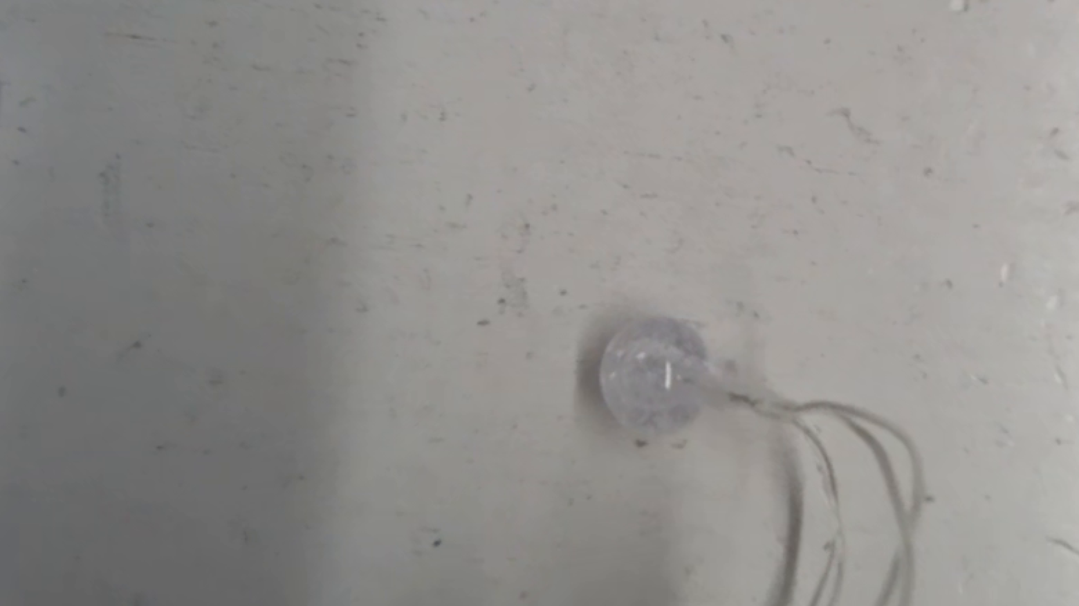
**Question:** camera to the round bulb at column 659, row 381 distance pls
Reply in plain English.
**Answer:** From the lens, the round bulb at column 659, row 381 is about 14.4 cm away.

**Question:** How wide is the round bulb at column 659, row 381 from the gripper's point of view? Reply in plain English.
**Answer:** Measured across, the round bulb at column 659, row 381 comes to 1.7 cm.

